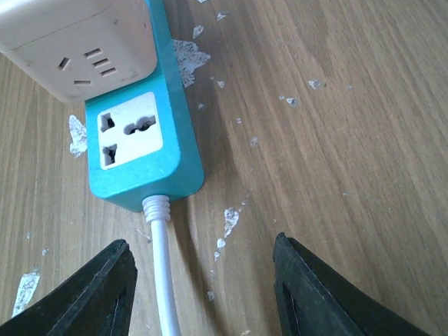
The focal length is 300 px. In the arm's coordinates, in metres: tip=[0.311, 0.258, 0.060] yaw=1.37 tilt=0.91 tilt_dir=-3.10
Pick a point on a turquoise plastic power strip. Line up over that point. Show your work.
Turquoise plastic power strip: at (144, 141)
Going straight down, the gripper lands at: (236, 264)
Offset right in the image ≈ -0.035 m
Offset up in the image ≈ 0.055 m
Image right, in the arm's axes = (cos(yaw), sin(yaw)) = (cos(1.37), sin(1.37)) = (0.199, 0.980)
Image up, in the arm's axes = (-sin(yaw), cos(yaw)) = (-0.980, 0.199)
Move = offset right * image right + offset up * image up = -0.035 * (0.199, 0.980) + 0.055 * (-0.980, 0.199) = (-0.061, -0.023) m
New position = tip + move = (0.311, 0.258) + (-0.061, -0.023) = (0.250, 0.235) m
Length of the move = sqrt((-0.061)^2 + (-0.023)^2) = 0.065 m
Lined up to begin with (within 0.02 m)? 0.065 >= 0.02, so no
